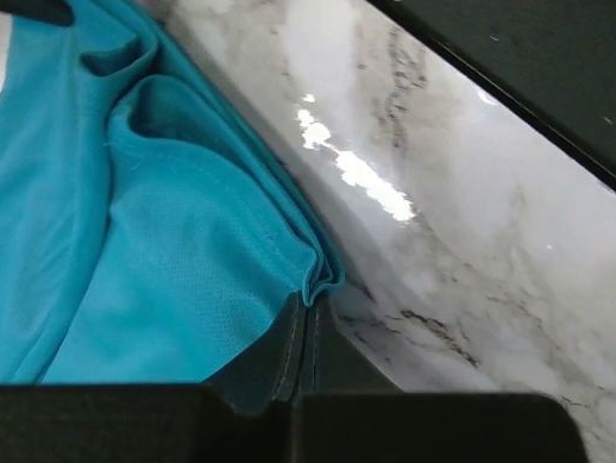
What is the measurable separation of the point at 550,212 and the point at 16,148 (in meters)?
0.240

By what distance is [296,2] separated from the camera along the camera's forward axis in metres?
0.172

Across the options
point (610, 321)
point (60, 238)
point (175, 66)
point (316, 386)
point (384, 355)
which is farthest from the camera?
point (60, 238)

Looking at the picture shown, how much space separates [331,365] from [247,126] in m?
0.118

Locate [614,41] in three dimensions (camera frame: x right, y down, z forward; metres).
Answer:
(0.085, -0.053, 0.125)

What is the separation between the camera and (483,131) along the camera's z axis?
0.471 ft

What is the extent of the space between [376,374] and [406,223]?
8.1 centimetres

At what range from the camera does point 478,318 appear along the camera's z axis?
14.8 centimetres

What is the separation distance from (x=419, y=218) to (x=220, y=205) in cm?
7.6

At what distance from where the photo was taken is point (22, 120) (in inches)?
9.12

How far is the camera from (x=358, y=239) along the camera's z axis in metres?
0.166

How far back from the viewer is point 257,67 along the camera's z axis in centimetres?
18.2

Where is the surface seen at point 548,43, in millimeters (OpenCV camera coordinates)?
(70, -55, 133)

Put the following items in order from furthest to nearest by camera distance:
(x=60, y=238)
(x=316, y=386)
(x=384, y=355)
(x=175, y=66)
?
(x=60, y=238), (x=175, y=66), (x=384, y=355), (x=316, y=386)

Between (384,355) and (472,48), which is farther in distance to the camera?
(384,355)

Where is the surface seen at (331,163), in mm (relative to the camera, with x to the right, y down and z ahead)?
(9, -24, 170)

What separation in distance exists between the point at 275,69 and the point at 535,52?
0.298ft

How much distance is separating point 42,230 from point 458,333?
20.0 centimetres

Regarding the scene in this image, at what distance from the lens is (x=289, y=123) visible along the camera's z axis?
0.177m

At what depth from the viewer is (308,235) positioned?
0.164m

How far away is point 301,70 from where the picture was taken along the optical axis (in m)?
0.173

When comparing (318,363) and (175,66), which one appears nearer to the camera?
(318,363)

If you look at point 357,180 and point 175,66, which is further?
point 175,66
